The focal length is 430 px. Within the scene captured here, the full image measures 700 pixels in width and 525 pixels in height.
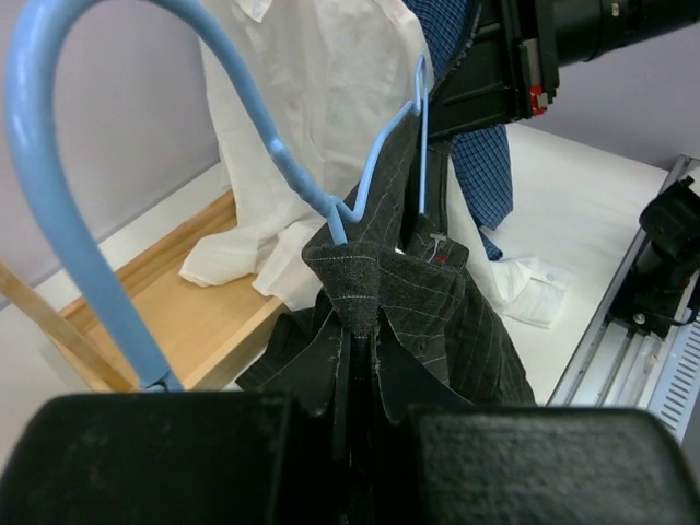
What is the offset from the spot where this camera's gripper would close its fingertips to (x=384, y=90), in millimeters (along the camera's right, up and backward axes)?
(24, 168, -217)

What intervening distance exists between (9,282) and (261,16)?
325 mm

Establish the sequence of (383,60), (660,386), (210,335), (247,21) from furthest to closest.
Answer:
1. (210,335)
2. (660,386)
3. (247,21)
4. (383,60)

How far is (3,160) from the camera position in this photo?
592mm

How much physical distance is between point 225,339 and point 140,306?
0.152 m

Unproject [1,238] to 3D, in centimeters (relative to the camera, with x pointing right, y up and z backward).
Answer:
(-53.1, 3.6, -63.4)

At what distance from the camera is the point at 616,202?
0.691 meters

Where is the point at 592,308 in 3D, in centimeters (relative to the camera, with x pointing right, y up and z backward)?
(31.8, -6.1, -57.0)

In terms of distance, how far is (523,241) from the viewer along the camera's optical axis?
0.654 m

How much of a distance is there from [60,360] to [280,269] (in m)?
0.325

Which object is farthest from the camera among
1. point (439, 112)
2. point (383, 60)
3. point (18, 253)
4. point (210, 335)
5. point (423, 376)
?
point (18, 253)

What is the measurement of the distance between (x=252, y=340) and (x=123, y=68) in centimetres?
48.0

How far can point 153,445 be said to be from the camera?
0.106 ft

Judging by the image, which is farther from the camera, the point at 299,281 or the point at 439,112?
the point at 299,281

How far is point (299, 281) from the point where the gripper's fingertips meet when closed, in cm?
43.4

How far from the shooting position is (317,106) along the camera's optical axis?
0.414 meters

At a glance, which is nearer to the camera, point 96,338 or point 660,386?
point 660,386

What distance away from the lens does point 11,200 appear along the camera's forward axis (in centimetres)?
62.2

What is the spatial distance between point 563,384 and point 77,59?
0.789m

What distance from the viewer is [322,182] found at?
18.41 inches

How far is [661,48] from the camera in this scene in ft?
2.187

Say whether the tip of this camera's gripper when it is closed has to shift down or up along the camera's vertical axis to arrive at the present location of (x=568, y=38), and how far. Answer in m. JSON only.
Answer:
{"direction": "up", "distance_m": 0.166}

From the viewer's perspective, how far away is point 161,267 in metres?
0.653

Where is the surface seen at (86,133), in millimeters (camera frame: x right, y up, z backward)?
(-421, 203, -663)

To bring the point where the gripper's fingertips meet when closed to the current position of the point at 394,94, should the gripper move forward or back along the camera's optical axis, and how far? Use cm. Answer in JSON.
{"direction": "forward", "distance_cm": 21.6}

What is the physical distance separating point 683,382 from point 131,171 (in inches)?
34.37

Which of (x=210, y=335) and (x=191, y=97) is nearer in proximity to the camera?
(x=210, y=335)
